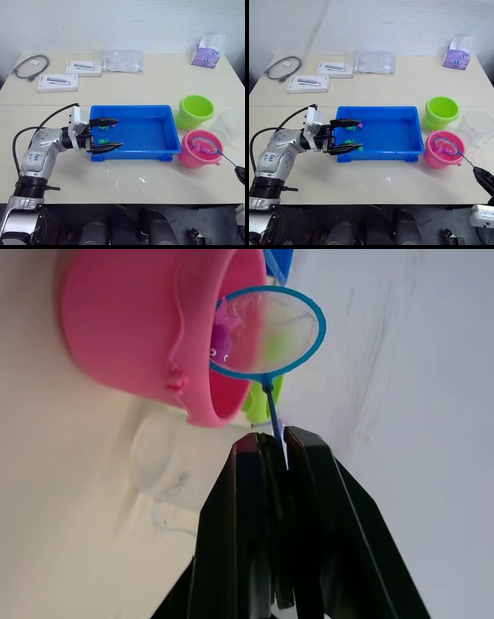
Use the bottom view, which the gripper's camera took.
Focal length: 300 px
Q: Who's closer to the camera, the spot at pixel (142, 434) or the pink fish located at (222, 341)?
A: pink fish located at (222, 341)
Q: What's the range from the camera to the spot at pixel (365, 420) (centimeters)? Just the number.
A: 67.2
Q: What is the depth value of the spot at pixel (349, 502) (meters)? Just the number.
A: 0.061
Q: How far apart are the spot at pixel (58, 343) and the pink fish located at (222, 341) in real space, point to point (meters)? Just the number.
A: 0.086
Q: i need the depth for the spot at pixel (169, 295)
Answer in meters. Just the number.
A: 0.126
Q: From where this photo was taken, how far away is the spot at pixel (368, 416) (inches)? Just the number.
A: 26.3
